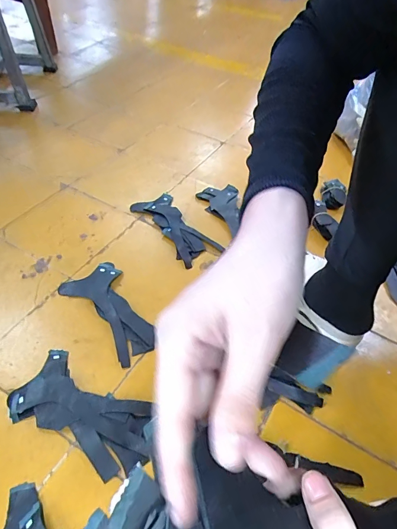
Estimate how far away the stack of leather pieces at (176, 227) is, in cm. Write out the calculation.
Endpoints: (130, 205), (192, 266)
Real size ≈ 18.3 cm
Apparent size = √((192 - 130)² + (266 - 205)²) = 87 px
Focal length ≈ 360 px
Depth = focal length · real size / apparent size = 360 · 18.3 / 87 = 75.7 cm
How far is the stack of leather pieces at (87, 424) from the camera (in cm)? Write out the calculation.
Endpoints: (28, 381), (148, 460)
Real size ≈ 19.5 cm
Apparent size = √((148 - 28)² + (460 - 381)²) = 144 px
Depth = focal length · real size / apparent size = 360 · 19.5 / 144 = 48.8 cm
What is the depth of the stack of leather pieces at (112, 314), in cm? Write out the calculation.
Endpoints: (85, 276), (150, 351)
Real size ≈ 16.6 cm
Apparent size = √((150 - 85)² + (351 - 276)²) = 99 px
Depth = focal length · real size / apparent size = 360 · 16.6 / 99 = 60.4 cm
